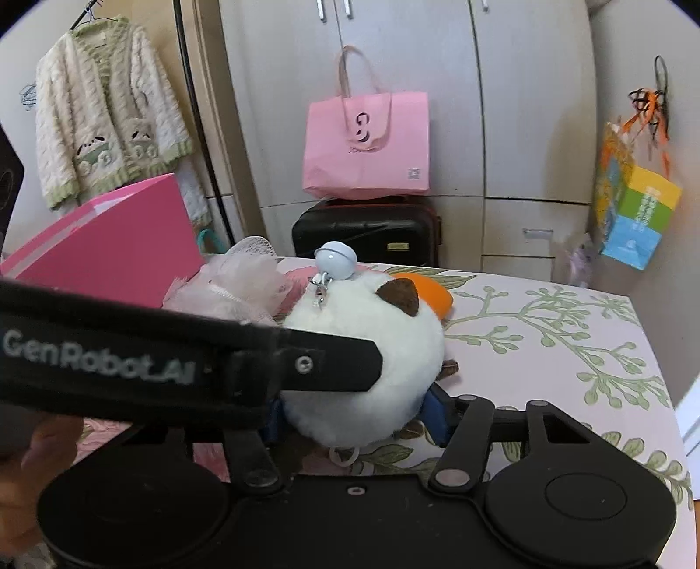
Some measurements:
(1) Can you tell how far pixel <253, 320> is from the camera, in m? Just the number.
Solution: 0.204
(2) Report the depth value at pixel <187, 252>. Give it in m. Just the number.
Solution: 0.304
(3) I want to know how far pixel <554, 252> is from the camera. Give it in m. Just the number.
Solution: 0.873
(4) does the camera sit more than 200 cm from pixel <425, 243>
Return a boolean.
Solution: false
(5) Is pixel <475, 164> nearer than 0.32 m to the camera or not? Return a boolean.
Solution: false
